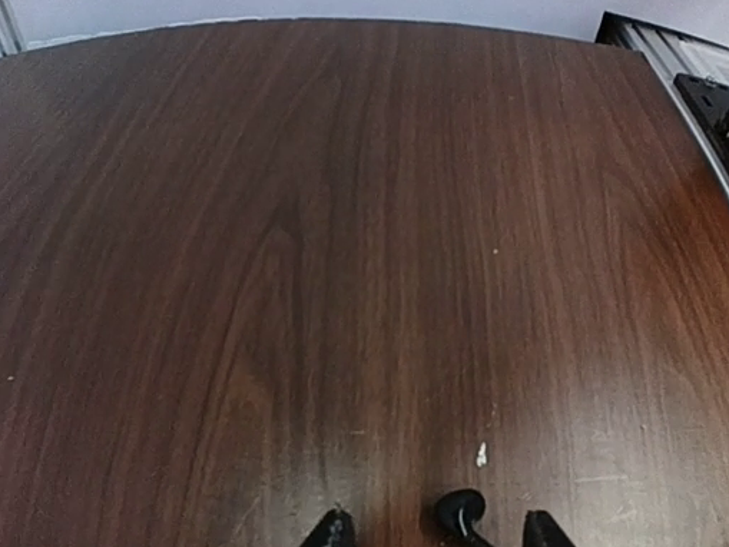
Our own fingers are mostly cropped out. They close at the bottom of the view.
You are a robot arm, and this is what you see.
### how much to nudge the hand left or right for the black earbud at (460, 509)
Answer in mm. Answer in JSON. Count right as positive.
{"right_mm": 8}

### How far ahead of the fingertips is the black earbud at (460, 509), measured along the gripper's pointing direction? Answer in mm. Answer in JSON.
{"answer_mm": 46}

